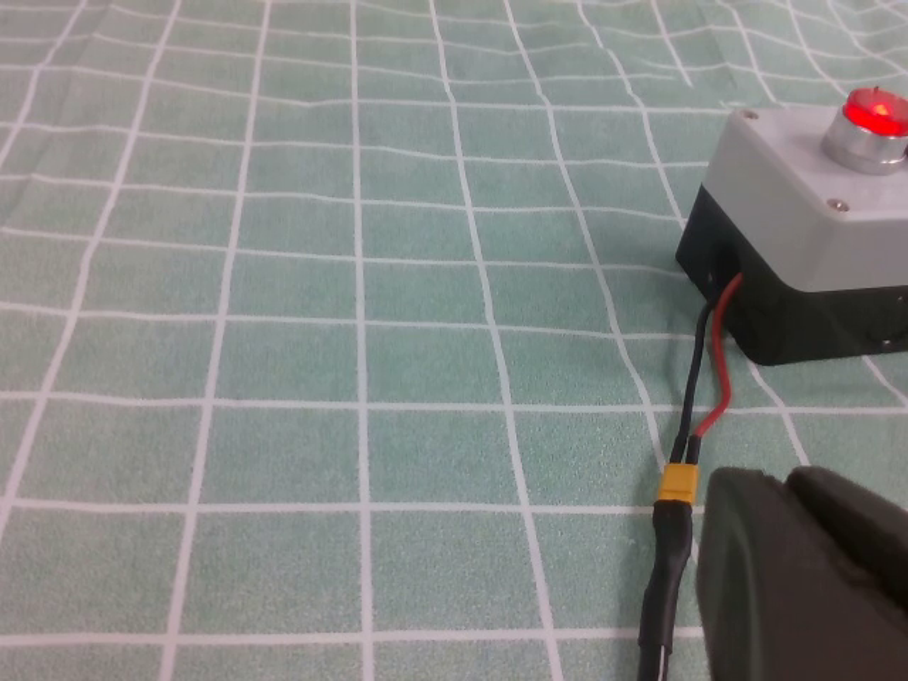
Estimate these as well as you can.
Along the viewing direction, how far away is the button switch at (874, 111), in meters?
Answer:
Its depth is about 0.288 m.
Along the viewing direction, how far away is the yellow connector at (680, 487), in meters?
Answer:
Its depth is about 0.258 m.
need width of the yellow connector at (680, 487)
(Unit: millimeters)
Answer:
I'd put it at 11 mm.
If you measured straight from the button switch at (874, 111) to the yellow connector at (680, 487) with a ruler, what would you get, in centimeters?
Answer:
I'd say 14.4 cm.
